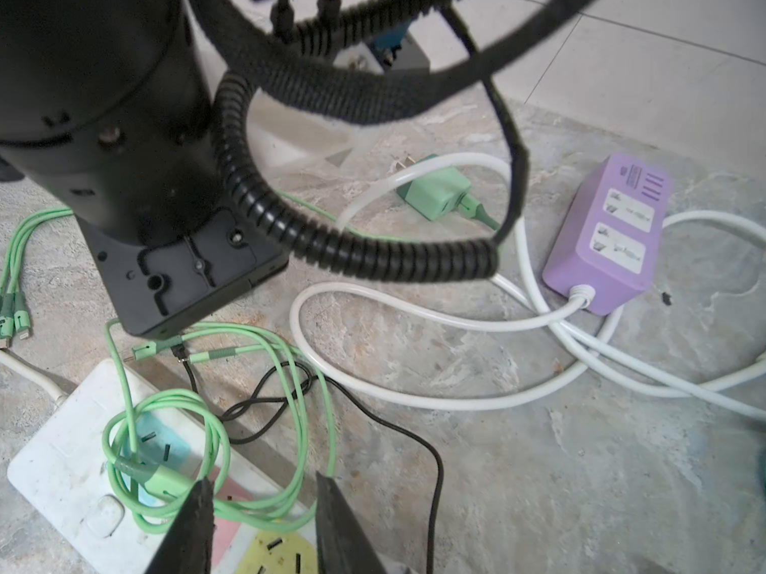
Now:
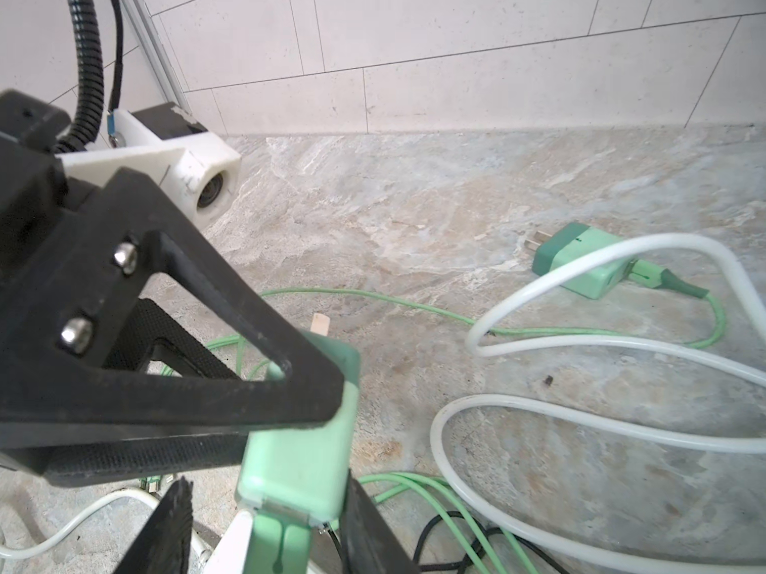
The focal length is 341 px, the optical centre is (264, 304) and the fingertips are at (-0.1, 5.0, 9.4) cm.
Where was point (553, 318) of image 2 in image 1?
[401, 231]
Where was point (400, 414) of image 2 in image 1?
[269, 292]
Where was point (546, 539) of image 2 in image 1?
[356, 384]
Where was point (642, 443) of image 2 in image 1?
[433, 325]
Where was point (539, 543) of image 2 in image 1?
[350, 388]
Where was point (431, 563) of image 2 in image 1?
[269, 402]
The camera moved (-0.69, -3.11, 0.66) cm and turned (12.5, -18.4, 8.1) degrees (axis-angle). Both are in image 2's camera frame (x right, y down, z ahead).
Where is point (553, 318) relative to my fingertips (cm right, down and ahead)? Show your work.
Same point in image 1: (401, 231)
Lens distortion: small, but non-square pixels can throw off triangulation
Depth by eye ≈ 25.0 cm
Right of the camera ≈ 21.3 cm
Down from the camera ≈ 0.9 cm
Offset = (right, down, depth) - fingertips = (21.3, 0.9, 25.0) - (-0.1, 5.0, 9.4) = (21.4, -4.1, 15.6) cm
If I closed now, would that point be between the fingertips? no
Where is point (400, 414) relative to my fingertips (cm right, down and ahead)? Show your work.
Same point in image 1: (269, 292)
Lens distortion: small, but non-square pixels can throw off triangulation
Depth by eye ≈ 24.4 cm
Right of the camera ≈ 9.8 cm
Down from the camera ≈ 7.3 cm
Offset = (right, down, depth) - fingertips = (9.8, 7.3, 24.4) - (-0.1, 5.0, 9.4) = (9.9, 2.3, 15.0) cm
If I closed now, would that point be between the fingertips? no
